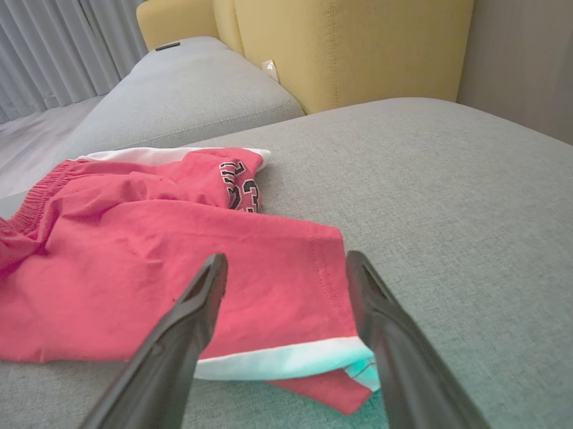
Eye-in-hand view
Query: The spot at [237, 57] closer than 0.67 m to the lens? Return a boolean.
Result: false
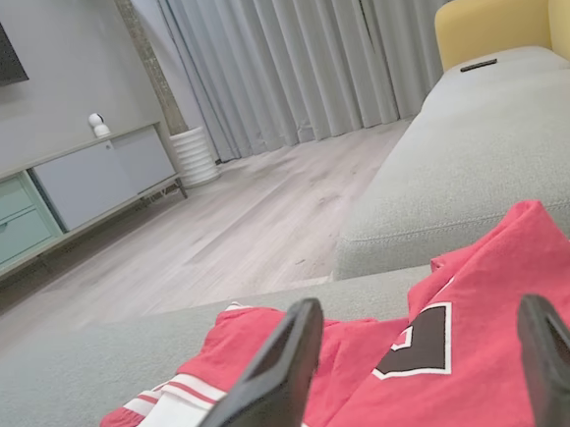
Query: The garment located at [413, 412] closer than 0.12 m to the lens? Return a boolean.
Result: false
